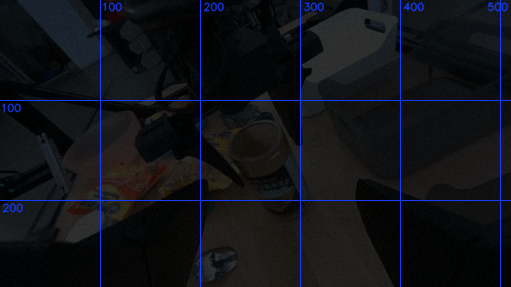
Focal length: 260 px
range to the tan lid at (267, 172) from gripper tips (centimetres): 13.6
